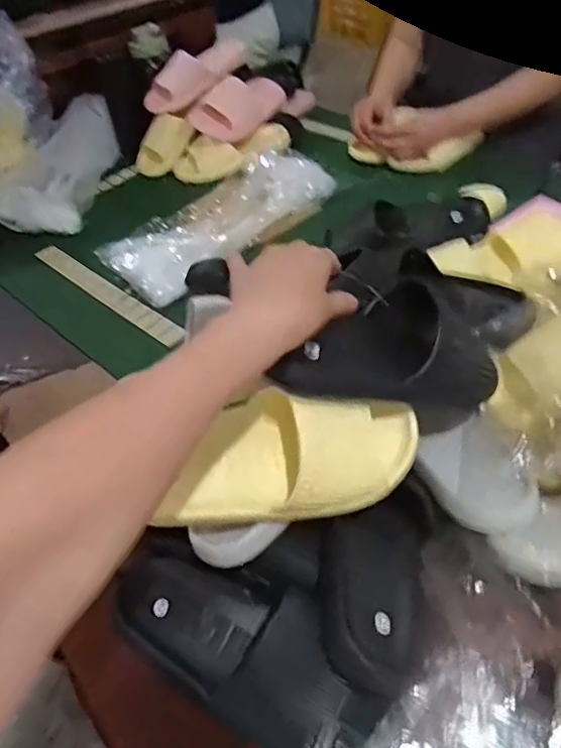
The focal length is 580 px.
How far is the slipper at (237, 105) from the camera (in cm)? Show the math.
Edges: (204, 134), (270, 79)
Physical span parallel to the image plane ≈ 18.2 cm
Span in pixels = sqrt((270 - 204)^2 + (134 - 79)^2) = 86 px
Depth = focal length * physical span / span in pixels = 580 * 18.2 / 86 = 122.7 cm
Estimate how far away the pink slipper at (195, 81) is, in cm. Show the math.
Edges: (147, 110), (236, 40)
Physical span parallel to the image plane ≈ 23.9 cm
Span in pixels = sqrt((236 - 147)^2 + (110 - 40)^2) = 113 px
Depth = focal length * physical span / span in pixels = 580 * 23.9 / 113 = 122.7 cm
